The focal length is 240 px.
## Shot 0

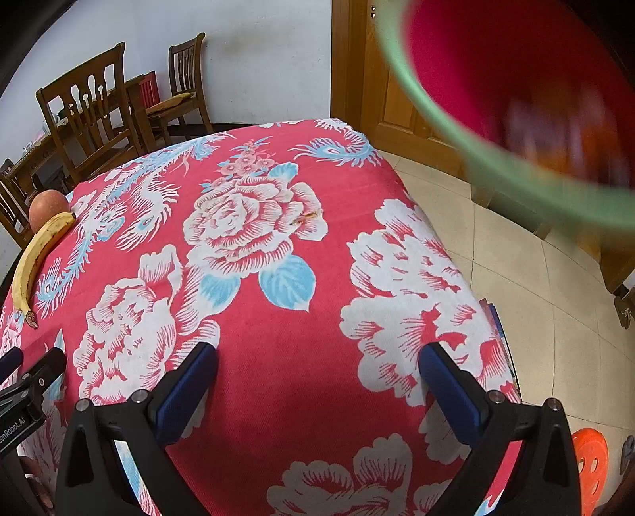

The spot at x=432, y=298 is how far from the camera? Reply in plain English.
13.3 cm.
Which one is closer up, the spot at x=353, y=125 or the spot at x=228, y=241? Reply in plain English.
Going with the spot at x=228, y=241.
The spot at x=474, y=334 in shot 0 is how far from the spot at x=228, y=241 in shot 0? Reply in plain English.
They're about 16.9 cm apart.
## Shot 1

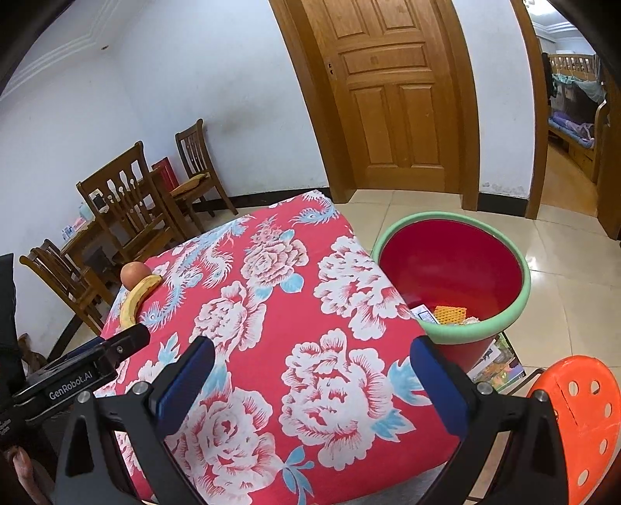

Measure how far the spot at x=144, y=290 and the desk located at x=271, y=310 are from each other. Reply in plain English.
Best guess: 30.1 cm.
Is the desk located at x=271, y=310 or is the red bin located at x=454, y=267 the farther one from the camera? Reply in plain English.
Looks like the red bin.
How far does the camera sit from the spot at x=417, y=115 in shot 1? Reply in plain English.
Looks like 112.6 cm.
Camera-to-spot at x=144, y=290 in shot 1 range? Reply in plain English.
Roughly 39.5 cm from the viewpoint.
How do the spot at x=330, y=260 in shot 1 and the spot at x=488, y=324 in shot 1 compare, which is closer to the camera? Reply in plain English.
The nearer one is the spot at x=488, y=324 in shot 1.
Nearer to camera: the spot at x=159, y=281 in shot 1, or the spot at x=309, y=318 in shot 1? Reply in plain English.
The spot at x=309, y=318 in shot 1 sits closer.
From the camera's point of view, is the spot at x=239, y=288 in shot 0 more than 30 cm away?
nope
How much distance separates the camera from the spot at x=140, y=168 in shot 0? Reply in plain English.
Its depth is about 25.5 cm.
